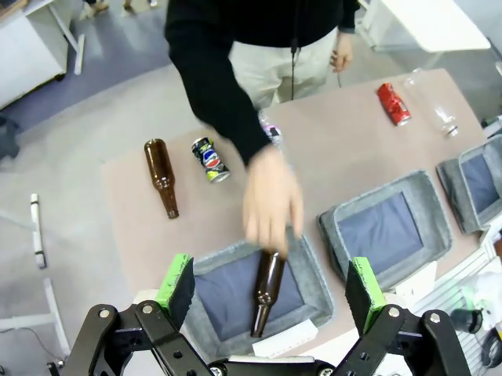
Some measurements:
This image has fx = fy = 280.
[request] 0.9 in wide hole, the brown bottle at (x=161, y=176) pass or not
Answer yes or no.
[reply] No.
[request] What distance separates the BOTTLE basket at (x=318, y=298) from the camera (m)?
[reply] 0.575 m.
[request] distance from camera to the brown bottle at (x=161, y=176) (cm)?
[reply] 62.5 cm.
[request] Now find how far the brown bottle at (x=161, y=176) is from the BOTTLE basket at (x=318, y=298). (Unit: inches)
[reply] 17.4 in.
